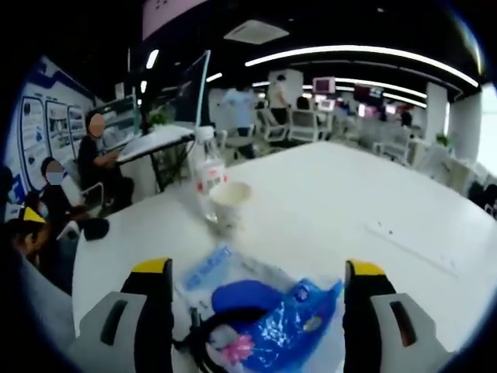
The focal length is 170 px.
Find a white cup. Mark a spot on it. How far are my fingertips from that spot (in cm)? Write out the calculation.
Where the fingertips would meet: at (270, 257), depth ≈ 12.8 cm
White cup: at (230, 196), depth ≈ 27.2 cm
Ahead = object depth - fingertip depth = 27.2 - 12.8 = 14.4 cm
Right of the fingertips ≈ -5.5 cm
Down from the fingertips ≈ -4.5 cm
Total distance = √(ahead² + right² + down²) = √(14.4² + (-5.5)² + (-4.5)²) = 16.1 cm
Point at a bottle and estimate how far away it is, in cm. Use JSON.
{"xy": [207, 162], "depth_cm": 26.1}
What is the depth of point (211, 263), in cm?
21.4
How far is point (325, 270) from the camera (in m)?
0.208
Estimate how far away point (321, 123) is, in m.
2.494
